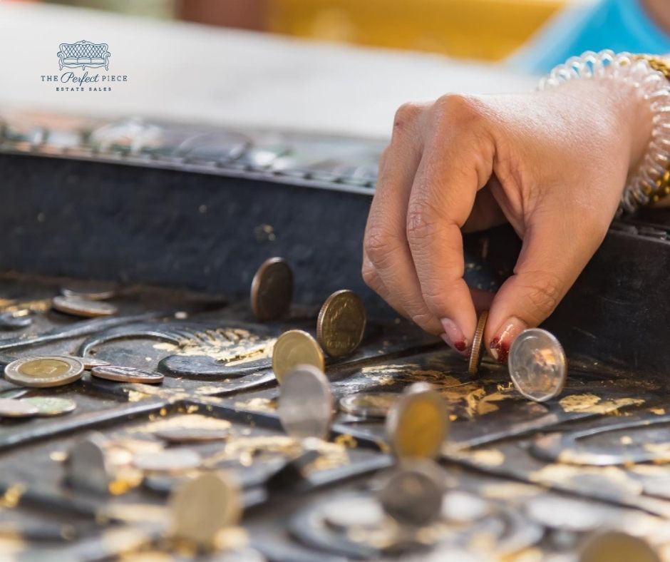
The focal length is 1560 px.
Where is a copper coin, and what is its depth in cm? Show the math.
Pixel: (126, 374)
Endpoints: (90, 371), (164, 377)
Size in pixels = sqrt((164 - 90)^2 + (377 - 371)^2) = 74 px
True size: about 2.4 cm
Depth = focal length * true size / size in pixels = 1560 * 2.4 / 74 = 50.6 cm
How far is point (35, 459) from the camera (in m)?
0.447
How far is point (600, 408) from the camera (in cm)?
50.6
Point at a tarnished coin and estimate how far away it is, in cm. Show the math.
Pixel: (43, 371)
Endpoints: (5, 372), (83, 369)
Size in pixels = sqrt((83 - 5)^2 + (372 - 369)^2) = 78 px
True size: about 2.5 cm
Depth = focal length * true size / size in pixels = 1560 * 2.5 / 78 = 50.0 cm
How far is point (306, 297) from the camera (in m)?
0.636
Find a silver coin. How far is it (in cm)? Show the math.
Pixel: (306, 403)
Endpoints: (303, 365), (307, 437)
Size in pixels = sqrt((307 - 303)^2 + (437 - 365)^2) = 72 px
True size: about 2.1 cm
Depth = focal length * true size / size in pixels = 1560 * 2.1 / 72 = 45.5 cm
